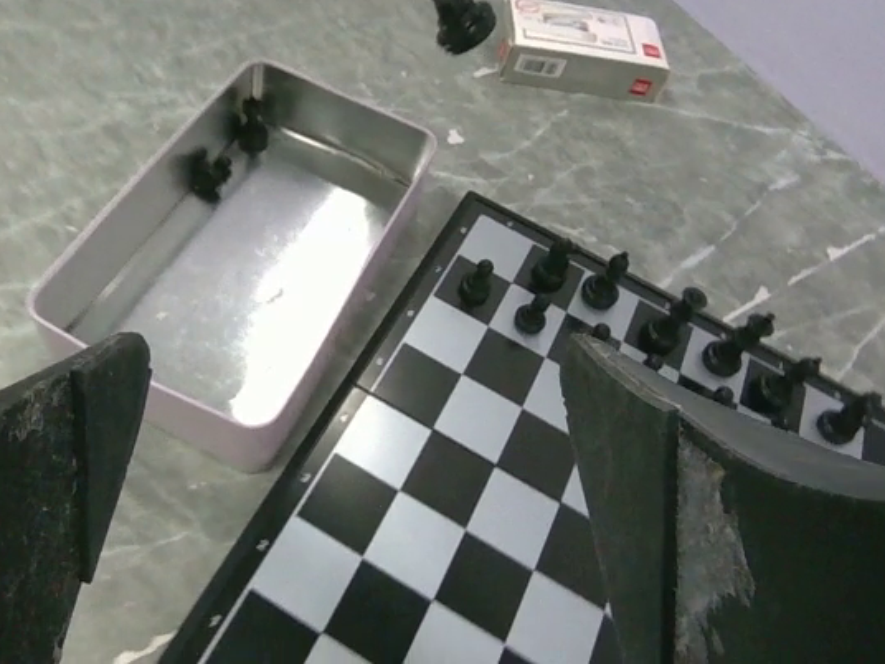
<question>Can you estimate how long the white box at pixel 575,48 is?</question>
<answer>11.4 centimetres</answer>
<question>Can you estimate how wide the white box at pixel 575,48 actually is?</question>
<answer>5.9 centimetres</answer>
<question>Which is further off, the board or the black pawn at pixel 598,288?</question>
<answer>The black pawn</answer>
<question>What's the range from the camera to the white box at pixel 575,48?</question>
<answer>47.5 centimetres</answer>
